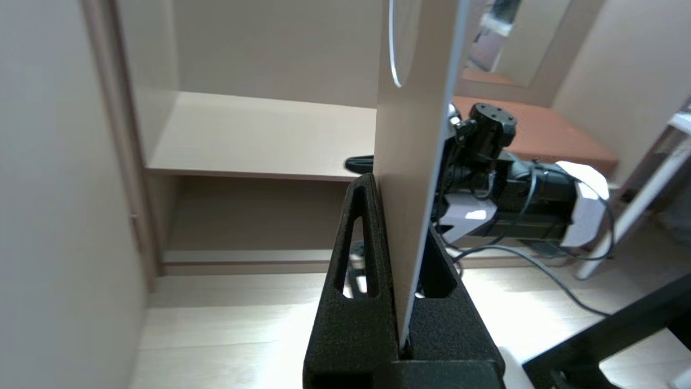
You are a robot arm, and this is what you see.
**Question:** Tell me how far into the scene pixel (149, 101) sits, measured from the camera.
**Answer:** Its depth is about 859mm.

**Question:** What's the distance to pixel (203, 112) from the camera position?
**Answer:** Roughly 1106mm from the viewpoint.

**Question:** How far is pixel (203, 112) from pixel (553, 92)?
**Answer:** The distance is about 1279mm.

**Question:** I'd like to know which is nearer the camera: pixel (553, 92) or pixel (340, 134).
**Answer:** It's pixel (340, 134).

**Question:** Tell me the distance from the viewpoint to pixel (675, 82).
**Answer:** Its depth is about 1061mm.

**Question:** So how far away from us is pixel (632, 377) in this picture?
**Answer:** 1067mm, roughly.

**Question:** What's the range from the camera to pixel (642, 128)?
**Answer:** 1141mm.

